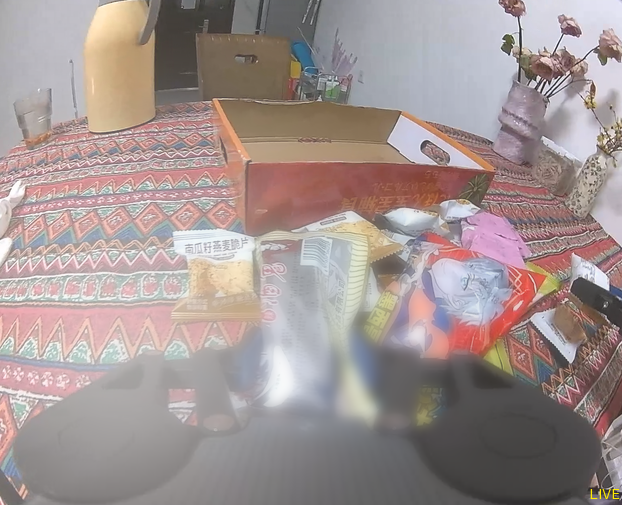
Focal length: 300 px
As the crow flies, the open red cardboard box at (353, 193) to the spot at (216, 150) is 231 millimetres.
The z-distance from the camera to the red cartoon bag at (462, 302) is 146 millimetres.
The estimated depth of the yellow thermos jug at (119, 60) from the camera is 351 millimetres.
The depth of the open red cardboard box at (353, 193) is 265 millimetres.
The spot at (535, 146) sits 684 millimetres from the camera.
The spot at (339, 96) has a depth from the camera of 1970 millimetres.
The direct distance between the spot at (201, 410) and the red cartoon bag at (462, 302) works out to 138 millimetres.
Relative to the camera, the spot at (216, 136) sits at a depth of 414 millimetres.
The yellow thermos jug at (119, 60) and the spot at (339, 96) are 1882 millimetres apart.
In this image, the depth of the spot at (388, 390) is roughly 73 millimetres.
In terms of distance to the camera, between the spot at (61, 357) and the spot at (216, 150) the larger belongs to the spot at (216, 150).
